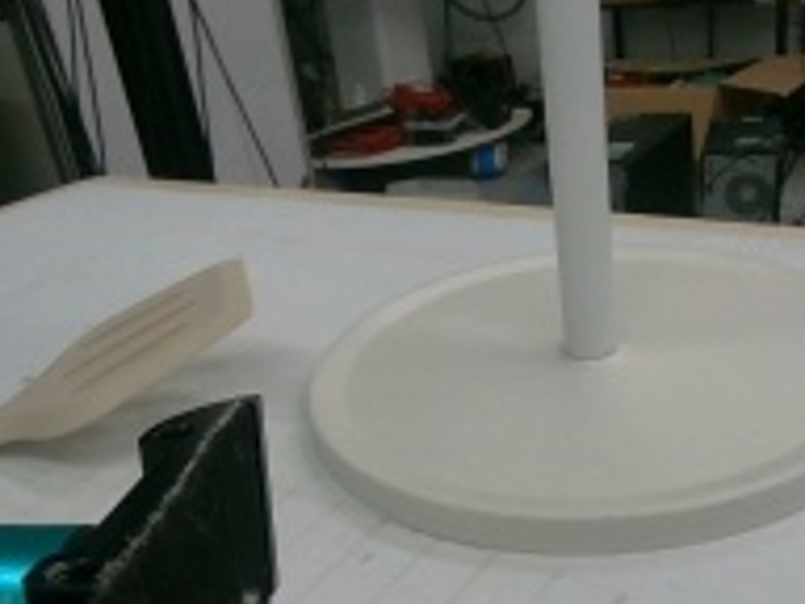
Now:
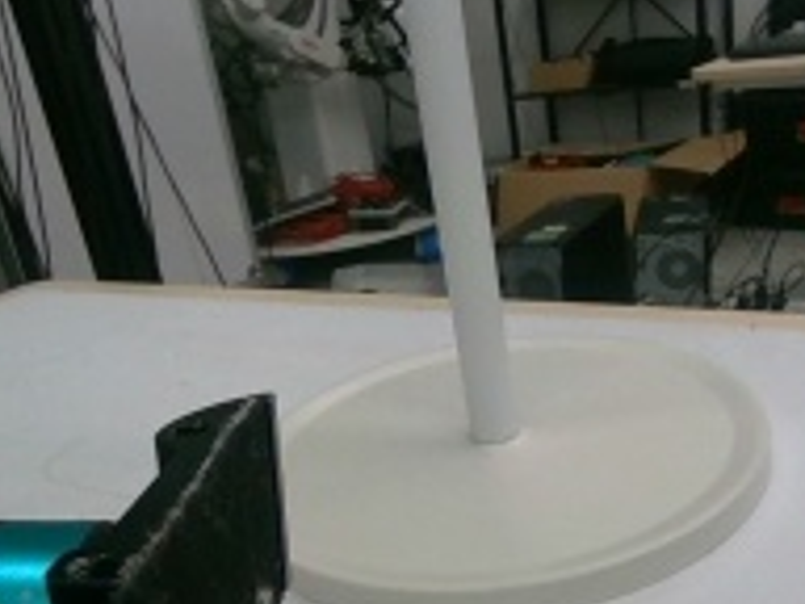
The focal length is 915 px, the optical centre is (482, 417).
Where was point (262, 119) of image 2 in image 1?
[318, 24]
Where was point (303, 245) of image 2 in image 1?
[358, 156]
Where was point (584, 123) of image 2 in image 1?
[652, 38]
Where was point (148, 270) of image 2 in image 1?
[203, 174]
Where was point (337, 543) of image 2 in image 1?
[420, 458]
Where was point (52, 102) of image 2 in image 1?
out of view
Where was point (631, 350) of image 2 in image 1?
[737, 265]
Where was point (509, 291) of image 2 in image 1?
hidden
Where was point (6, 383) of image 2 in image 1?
[63, 277]
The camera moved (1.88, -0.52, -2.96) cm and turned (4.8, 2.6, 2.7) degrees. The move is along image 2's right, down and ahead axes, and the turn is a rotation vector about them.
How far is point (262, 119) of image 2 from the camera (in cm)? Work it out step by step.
In image 1: (318, 24)
Lens distortion: small
Corrected for the turn = (318, 24) rotated by (-4.8, -2.6, -2.7) degrees = (264, 117)
Disparity in x = 264 - 262 = 2 px, too small to triangulate
Estimated depth ≈ 326.8 cm
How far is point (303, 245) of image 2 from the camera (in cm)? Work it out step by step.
In image 1: (358, 156)
Lens distortion: small
Corrected for the turn = (358, 156) rotated by (-4.8, -2.6, -2.7) degrees = (308, 242)
Disparity in x = 308 - 303 = 5 px, too small to triangulate
Estimated depth ≈ 306.7 cm
